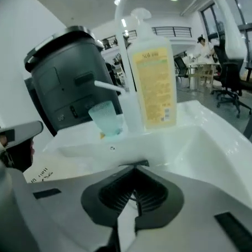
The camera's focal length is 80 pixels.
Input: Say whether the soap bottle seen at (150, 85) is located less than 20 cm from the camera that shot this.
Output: Yes
